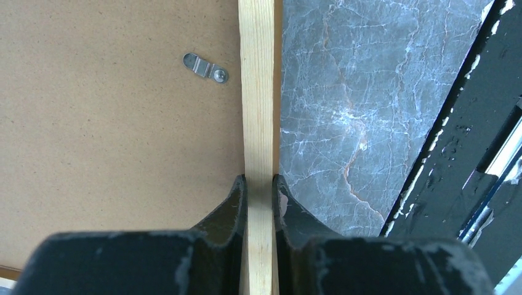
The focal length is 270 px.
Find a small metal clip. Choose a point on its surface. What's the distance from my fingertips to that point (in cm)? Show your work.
Where the fingertips would meet: at (261, 181), depth: about 14.9 cm
Small metal clip: at (205, 69), depth: about 17.8 cm
Ahead = object depth - fingertip depth = 17.8 - 14.9 = 2.9 cm
Right of the fingertips: about -3.8 cm
Down from the fingertips: about -7.2 cm
Total distance = sqrt(ahead^2 + right^2 + down^2) = sqrt(2.9^2 + (-3.8)^2 + (-7.2)^2) = 8.6 cm
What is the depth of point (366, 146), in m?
0.20
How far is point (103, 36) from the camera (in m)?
0.18
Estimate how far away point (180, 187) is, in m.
0.22
